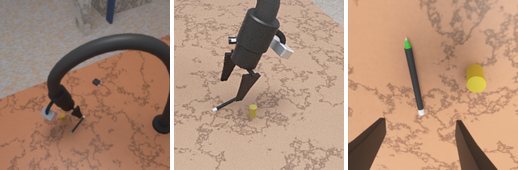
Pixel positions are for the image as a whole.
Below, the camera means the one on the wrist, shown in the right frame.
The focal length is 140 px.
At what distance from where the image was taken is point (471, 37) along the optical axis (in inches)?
5.50

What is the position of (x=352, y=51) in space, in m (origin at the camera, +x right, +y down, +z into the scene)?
(-0.102, -0.042, 0.178)

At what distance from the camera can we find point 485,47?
0.465 feet

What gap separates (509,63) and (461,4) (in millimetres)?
76

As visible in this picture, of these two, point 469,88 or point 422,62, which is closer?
point 469,88

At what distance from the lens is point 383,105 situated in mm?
218

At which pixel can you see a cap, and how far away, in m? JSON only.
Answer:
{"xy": [475, 78], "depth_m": 0.129}

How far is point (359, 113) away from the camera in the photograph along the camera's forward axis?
0.240 meters

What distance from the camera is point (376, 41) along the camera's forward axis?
0.538 ft

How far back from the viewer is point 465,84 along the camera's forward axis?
0.552 ft

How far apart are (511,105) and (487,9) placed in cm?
11.4

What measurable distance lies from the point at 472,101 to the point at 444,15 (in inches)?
4.24

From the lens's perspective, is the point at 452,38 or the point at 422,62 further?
the point at 422,62

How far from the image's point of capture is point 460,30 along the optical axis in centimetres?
13.9

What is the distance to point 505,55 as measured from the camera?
0.142 m

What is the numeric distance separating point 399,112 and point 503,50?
0.549 ft

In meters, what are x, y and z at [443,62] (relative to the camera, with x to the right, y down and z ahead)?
(0.012, -0.026, 0.160)

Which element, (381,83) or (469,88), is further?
(381,83)

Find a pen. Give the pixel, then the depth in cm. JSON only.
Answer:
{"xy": [414, 77], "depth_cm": 16.9}
